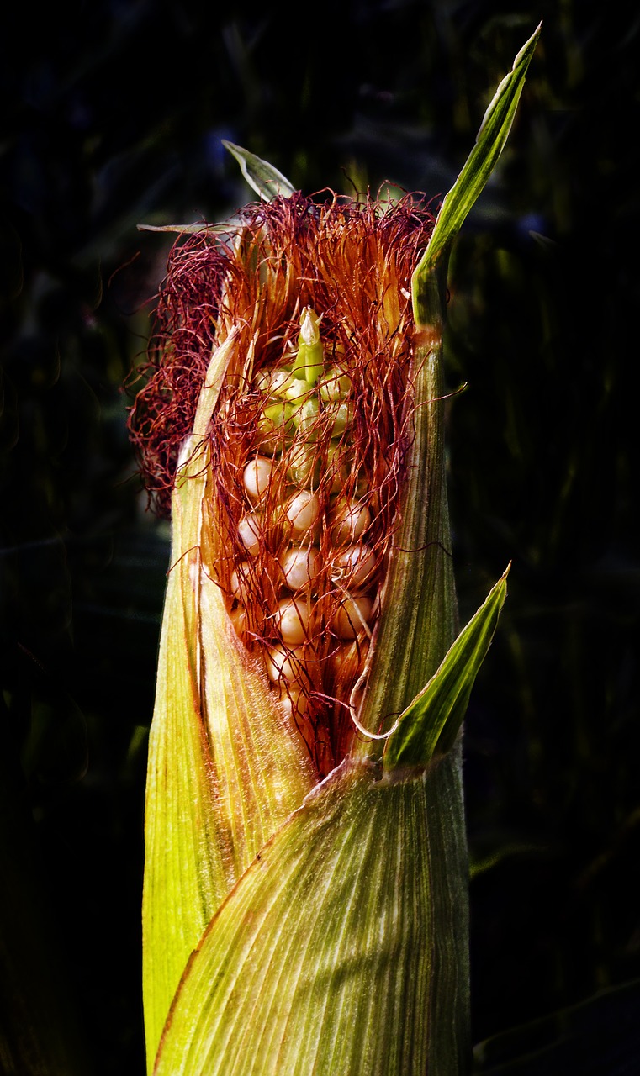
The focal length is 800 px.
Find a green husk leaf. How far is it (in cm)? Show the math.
Position in the image: (203, 745)
Opposite edges: (149, 1062), (230, 341)
Apparent size = sqrt((230 - 149)^2 + (1062 - 341)^2) = 726 px
Real size ≈ 11.9 cm
Distance = focal length * real size / apparent size = 800 * 11.9 / 726 = 13.1 cm
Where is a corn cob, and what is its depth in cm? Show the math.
Position in the image: (298, 431)
Opposite edges: (289, 199), (320, 772)
Apparent size = sqrt((320 - 289)^2 + (772 - 199)^2) = 574 px
Real size ≈ 9.9 cm
Distance = focal length * real size / apparent size = 800 * 9.9 / 574 = 13.8 cm
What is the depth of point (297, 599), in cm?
13.4
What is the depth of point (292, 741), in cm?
12.7
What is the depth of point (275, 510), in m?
0.136
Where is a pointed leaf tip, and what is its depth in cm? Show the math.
Position in the image: (471, 180)
Opposite edges: (415, 318), (540, 23)
Apparent size = sqrt((540 - 415)^2 + (318 - 23)^2) = 320 px
Real size ≈ 4.7 cm
Distance = focal length * real size / apparent size = 800 * 4.7 / 320 = 11.8 cm
